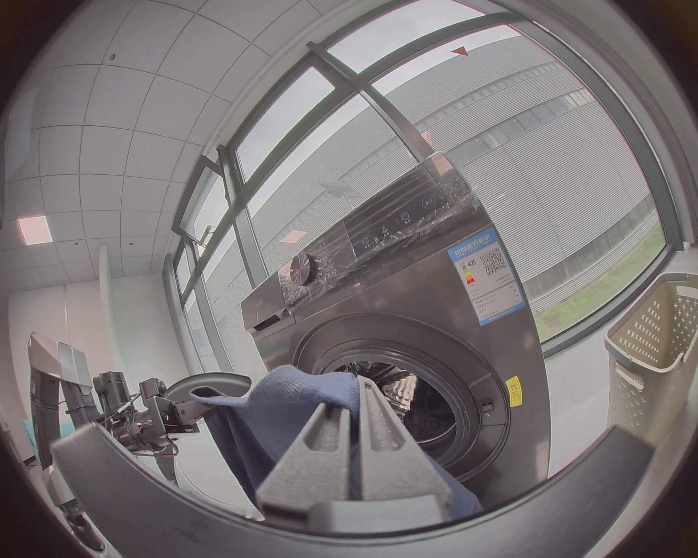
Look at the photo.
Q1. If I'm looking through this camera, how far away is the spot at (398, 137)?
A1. 93.1 centimeters

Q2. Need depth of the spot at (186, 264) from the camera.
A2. 251.6 centimeters

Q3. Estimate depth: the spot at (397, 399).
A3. 60.1 centimeters

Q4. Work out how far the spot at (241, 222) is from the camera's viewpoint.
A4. 156.6 centimeters

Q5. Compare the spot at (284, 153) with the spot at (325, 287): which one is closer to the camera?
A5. The spot at (325, 287)

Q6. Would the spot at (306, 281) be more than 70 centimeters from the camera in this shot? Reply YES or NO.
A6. NO

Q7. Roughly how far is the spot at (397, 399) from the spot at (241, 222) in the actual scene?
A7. 179.1 centimeters

